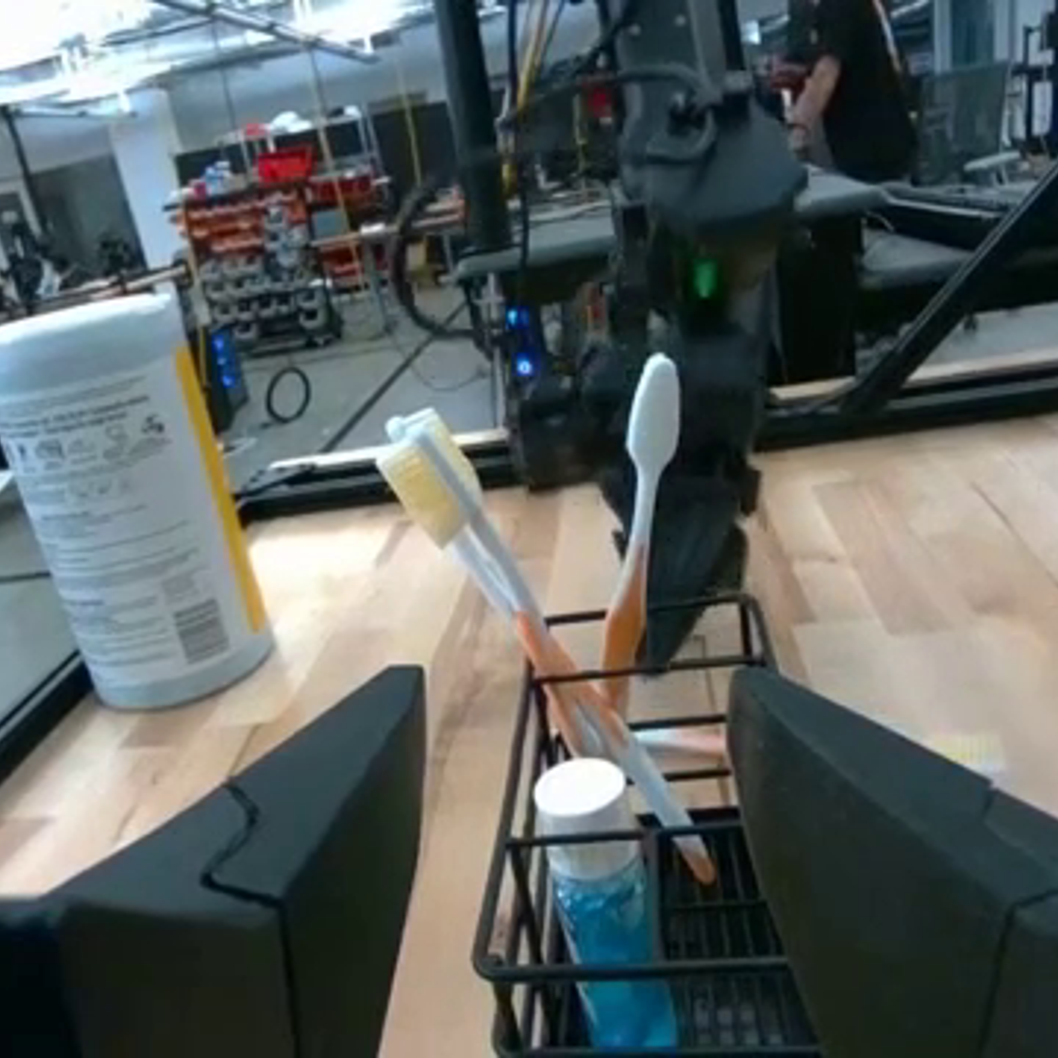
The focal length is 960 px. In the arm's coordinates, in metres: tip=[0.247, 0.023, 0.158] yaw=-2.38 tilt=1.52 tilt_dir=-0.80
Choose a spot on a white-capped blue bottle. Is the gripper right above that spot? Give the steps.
White-capped blue bottle: pixel (583, 806)
Spot straight below the gripper: below the picture
Gap right in the picture ≈ -0.005 m
Gap up in the picture ≈ 0.097 m
Picture right, in the arm's axes = (cos(yaw), sin(yaw)) = (cos(-2.38), sin(-2.38)) = (-0.724, -0.690)
Picture up, in the arm's axes = (-sin(yaw), cos(yaw)) = (0.690, -0.724)
Move = gap right × picture right + gap up × picture up = -0.005 × (-0.724, -0.690) + 0.097 × (0.690, -0.724) = (0.071, -0.067) m
Target = tip + move = (0.247, 0.023) + (0.071, -0.067) = (0.318, -0.044) m
Distance to move = √(0.071² + (-0.067)²) = 0.098 m
Lined up (within 0.02 m)? 0.098 ≥ 0.02, so no
